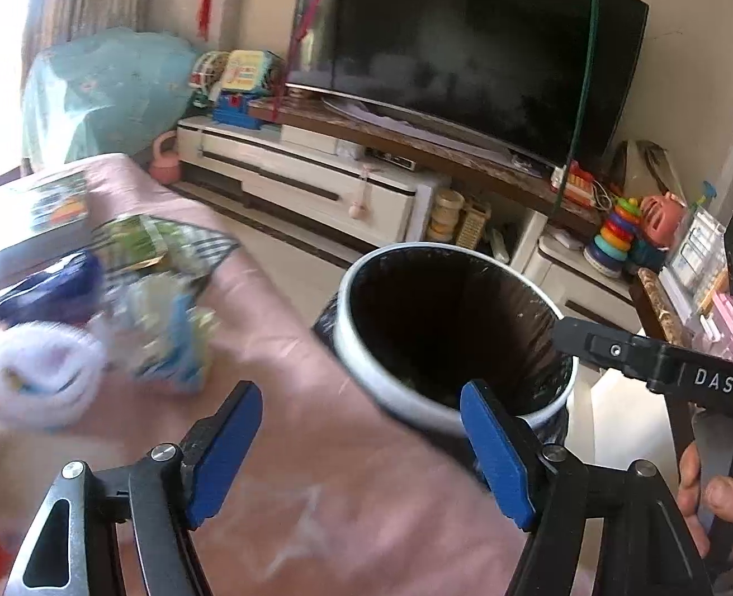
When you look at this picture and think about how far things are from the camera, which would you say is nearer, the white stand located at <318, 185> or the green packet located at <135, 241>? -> The green packet.
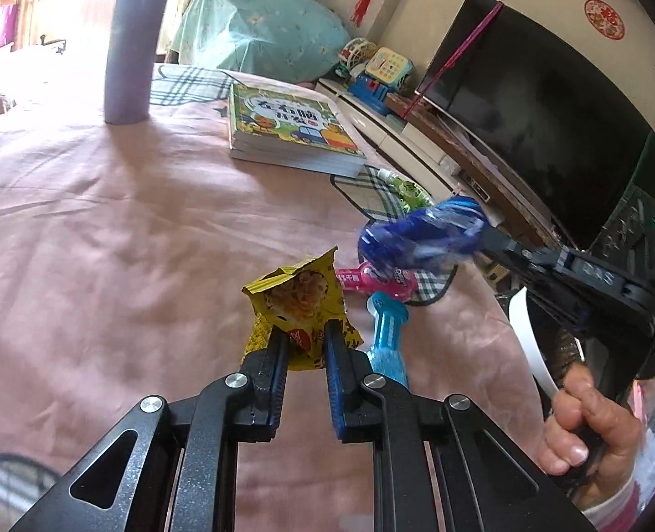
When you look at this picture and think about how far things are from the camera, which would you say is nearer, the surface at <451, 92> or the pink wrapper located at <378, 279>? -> The pink wrapper located at <378, 279>.
